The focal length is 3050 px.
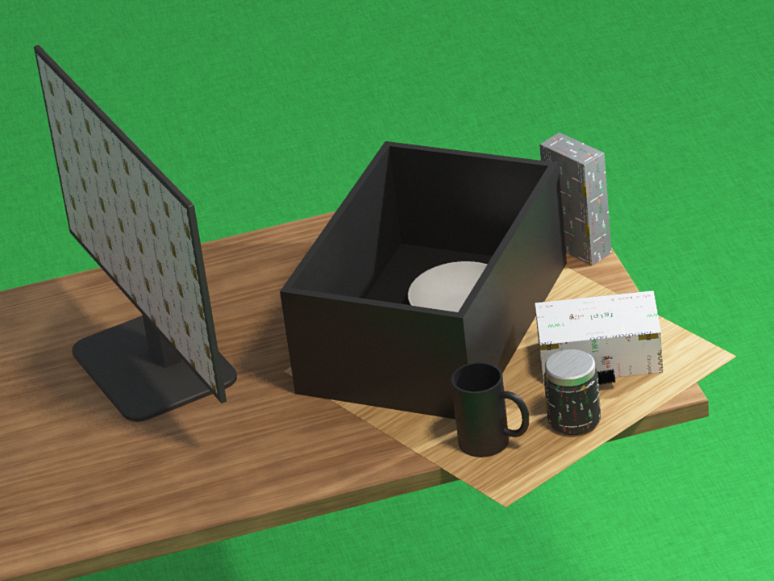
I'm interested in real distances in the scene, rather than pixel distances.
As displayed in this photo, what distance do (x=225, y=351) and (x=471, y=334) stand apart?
1.374ft

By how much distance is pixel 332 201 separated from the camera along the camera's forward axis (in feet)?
19.155

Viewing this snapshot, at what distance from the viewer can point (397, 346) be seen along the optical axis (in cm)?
401.7

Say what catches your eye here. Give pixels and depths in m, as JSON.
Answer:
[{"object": "box", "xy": [581, 197], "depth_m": 4.256}, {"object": "jar", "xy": [572, 392], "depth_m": 3.950}]

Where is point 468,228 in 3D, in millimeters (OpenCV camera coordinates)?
(115, -88, 4341)

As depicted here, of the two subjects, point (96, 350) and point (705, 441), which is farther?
point (705, 441)

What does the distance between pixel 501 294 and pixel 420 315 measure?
15.4cm

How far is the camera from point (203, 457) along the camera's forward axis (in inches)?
159.11

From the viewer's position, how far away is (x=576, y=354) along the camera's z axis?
3981 millimetres

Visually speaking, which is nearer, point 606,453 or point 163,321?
point 163,321

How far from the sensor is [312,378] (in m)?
4.107

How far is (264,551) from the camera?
4994mm

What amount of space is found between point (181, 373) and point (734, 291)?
5.136ft

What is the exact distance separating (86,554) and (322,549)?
3.681 ft

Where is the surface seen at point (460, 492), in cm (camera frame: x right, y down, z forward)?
(12.3, 33.6, 506.7)

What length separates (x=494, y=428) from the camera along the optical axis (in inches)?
155.78

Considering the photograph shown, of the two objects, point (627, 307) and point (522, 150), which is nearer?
point (627, 307)

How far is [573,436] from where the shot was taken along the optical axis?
3.994 meters
